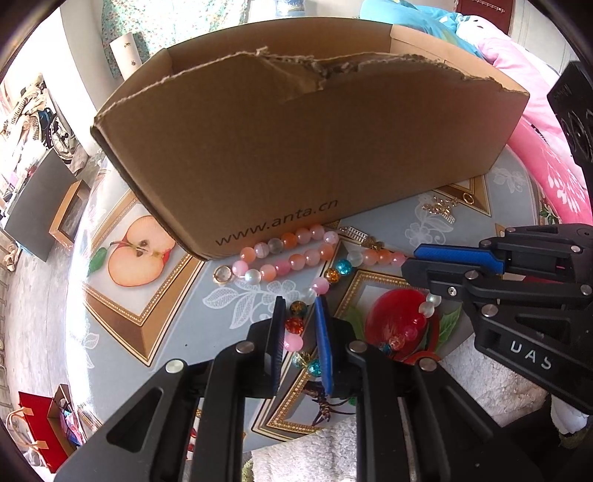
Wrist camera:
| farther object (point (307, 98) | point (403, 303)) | point (403, 303) |
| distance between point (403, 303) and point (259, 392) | 3.7 inches |
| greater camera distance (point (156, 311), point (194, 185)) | point (156, 311) |
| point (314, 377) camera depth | 4.2 inches |
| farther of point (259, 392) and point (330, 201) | point (330, 201) |
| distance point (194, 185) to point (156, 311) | 3.7 inches |
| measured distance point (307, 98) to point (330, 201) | 2.7 inches |
